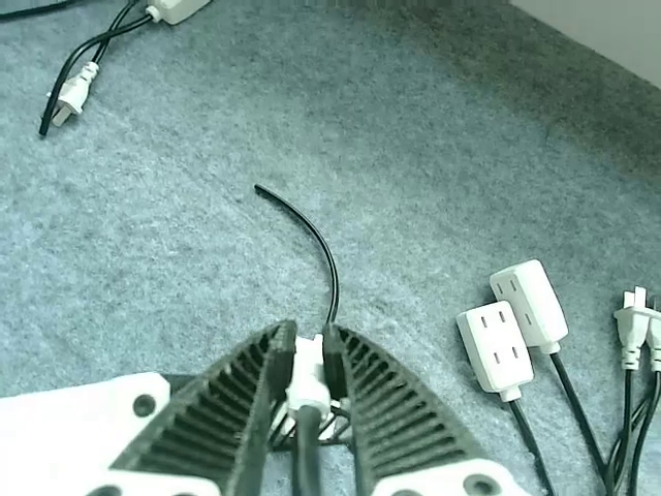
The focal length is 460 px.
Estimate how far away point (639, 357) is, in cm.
28.8
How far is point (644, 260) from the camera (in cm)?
33.0
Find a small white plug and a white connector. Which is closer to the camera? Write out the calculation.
Small white plug: at (74, 92), depth ≈ 31.6 cm
White connector: at (497, 350), depth ≈ 27.3 cm
Comparison: 27.3 < 31.6
Closer: white connector
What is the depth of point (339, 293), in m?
0.296
